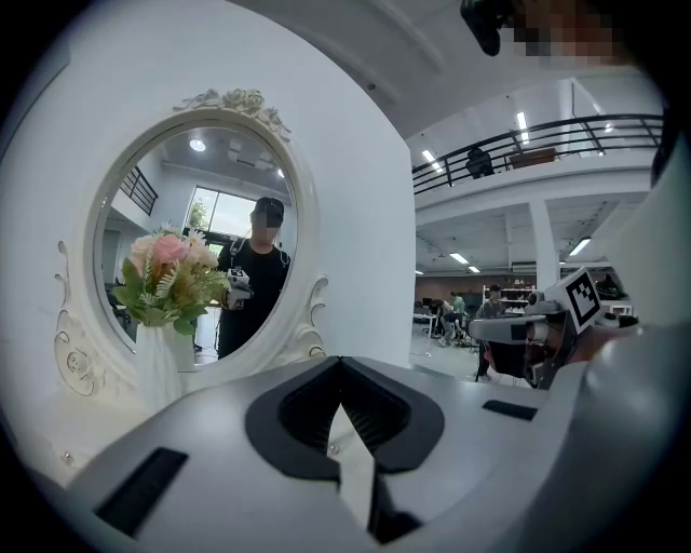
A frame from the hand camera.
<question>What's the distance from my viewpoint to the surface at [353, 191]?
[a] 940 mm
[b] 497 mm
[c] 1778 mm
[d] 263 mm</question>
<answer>b</answer>
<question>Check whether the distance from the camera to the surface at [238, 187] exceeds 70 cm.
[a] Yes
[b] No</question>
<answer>b</answer>
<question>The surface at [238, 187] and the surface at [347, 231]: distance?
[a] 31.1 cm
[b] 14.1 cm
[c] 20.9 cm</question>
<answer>a</answer>
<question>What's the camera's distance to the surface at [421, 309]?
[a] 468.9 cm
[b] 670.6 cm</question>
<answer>a</answer>
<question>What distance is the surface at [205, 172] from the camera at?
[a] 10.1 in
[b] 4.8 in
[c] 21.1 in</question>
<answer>a</answer>
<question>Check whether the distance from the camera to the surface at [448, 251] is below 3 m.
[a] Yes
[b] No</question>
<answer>b</answer>
